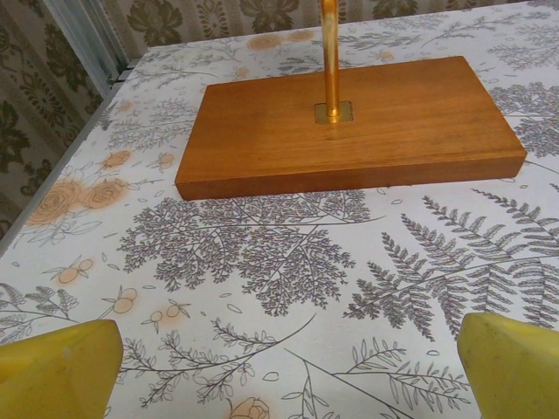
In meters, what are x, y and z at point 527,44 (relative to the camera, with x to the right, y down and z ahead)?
(0.215, -0.145, 0.295)

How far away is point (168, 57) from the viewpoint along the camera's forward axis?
0.392 meters

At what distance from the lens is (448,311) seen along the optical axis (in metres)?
0.158

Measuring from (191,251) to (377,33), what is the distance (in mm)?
298

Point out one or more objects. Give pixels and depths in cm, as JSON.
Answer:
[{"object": "gold stem", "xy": [329, 52], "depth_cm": 20.6}]

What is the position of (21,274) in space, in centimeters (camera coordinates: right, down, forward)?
(-16.4, 4.1, 21.1)

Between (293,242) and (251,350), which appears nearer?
(251,350)

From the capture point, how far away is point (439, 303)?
0.161 m

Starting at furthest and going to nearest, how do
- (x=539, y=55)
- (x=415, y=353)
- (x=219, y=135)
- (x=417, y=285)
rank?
(x=539, y=55), (x=219, y=135), (x=417, y=285), (x=415, y=353)

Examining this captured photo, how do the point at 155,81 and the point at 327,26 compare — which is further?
the point at 155,81

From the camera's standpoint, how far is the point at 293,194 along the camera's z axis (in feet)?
0.726

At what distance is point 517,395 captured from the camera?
0.235 ft

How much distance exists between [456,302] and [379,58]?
245 millimetres

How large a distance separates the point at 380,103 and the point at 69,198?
23.9 centimetres

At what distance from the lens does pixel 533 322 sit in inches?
5.90

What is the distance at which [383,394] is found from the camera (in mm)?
141

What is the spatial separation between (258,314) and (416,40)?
305mm

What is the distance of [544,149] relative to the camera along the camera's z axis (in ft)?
0.702
